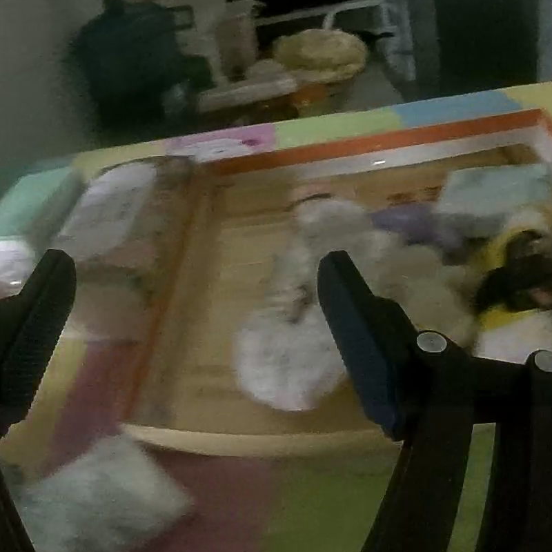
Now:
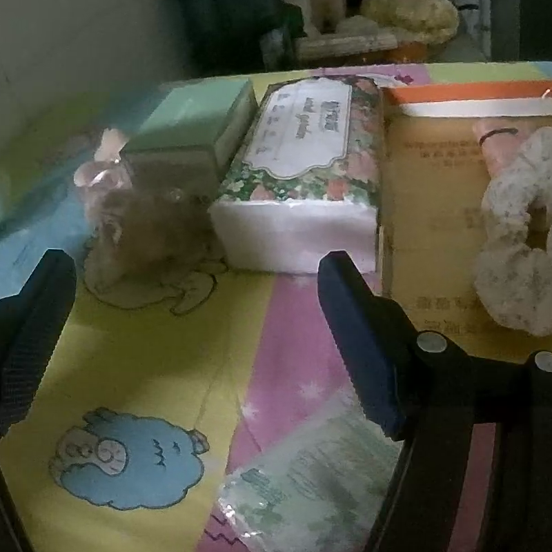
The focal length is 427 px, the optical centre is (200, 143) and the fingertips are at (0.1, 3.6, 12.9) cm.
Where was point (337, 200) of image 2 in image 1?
[104, 286]
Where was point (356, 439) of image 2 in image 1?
[103, 482]
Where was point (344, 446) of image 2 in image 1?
[93, 486]
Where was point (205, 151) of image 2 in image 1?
[24, 240]
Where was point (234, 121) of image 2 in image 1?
[51, 210]
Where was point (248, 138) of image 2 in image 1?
[63, 225]
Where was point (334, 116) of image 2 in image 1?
[129, 203]
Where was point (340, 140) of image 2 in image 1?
[125, 228]
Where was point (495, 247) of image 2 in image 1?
[256, 325]
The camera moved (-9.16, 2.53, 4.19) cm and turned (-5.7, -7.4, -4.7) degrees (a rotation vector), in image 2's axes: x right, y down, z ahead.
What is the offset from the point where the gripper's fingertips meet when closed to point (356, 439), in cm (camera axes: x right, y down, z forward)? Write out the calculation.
Match in image 1: (103, 482)
Lens distortion: too large to triangulate
Depth by eye ≈ 11.8 cm
Right of the camera ≈ 5.6 cm
Down from the camera ≈ 10.6 cm
From the fingertips = (right, down, depth) − fingertips = (5.6, 10.6, 11.8) − (0.1, 3.6, 12.9) = (5.5, 7.0, -1.1) cm
Between the fingers? no
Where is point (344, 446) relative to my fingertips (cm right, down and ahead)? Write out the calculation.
Match in image 1: (93, 486)
Lens distortion: too large to triangulate
Depth by eye ≈ 11.6 cm
Right of the camera ≈ 5.1 cm
Down from the camera ≈ 10.7 cm
From the fingertips = (right, down, depth) − fingertips = (5.1, 10.7, 11.6) − (0.1, 3.6, 12.9) = (5.0, 7.1, -1.3) cm
Between the fingers? no
